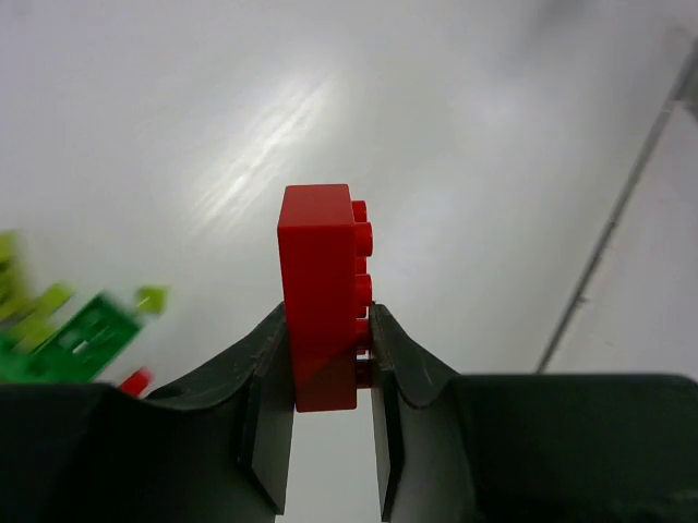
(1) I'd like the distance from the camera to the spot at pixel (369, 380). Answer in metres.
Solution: Approximately 0.130m
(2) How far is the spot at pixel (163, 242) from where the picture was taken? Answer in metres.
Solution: Approximately 0.275m
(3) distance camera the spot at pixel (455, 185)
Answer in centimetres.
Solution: Approximately 36.7cm
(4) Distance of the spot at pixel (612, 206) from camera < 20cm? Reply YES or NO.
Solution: NO
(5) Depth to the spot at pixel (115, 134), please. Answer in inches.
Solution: Approximately 10.5in
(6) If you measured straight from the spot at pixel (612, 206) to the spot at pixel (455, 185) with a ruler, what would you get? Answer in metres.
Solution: Approximately 0.199m
